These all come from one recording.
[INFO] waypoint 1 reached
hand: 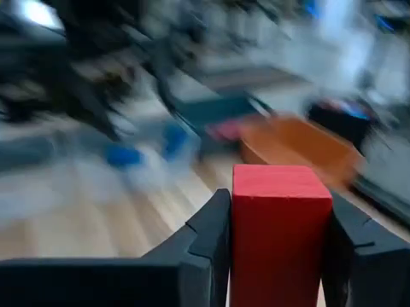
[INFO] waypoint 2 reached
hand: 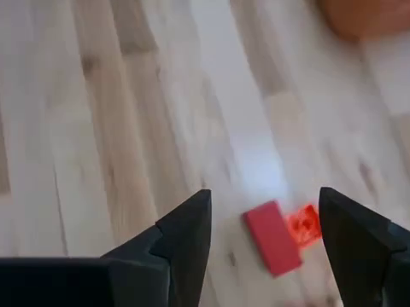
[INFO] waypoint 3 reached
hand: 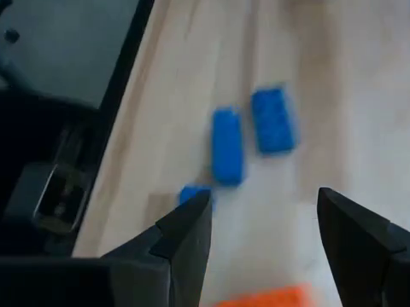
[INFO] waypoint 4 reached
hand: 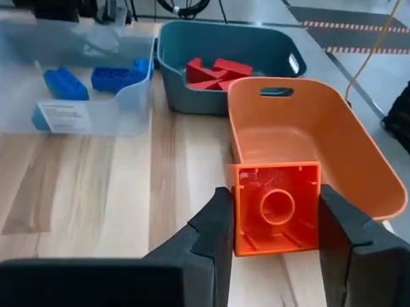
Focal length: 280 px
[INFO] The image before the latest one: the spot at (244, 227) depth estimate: 22.7 centimetres.
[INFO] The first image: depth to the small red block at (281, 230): 8.3 centimetres.
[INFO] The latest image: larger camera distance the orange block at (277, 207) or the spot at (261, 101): The spot at (261, 101).
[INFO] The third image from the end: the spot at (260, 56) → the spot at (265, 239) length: 19.5 centimetres.
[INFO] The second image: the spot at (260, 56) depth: 30.3 centimetres.
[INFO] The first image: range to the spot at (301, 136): 57.0 centimetres.
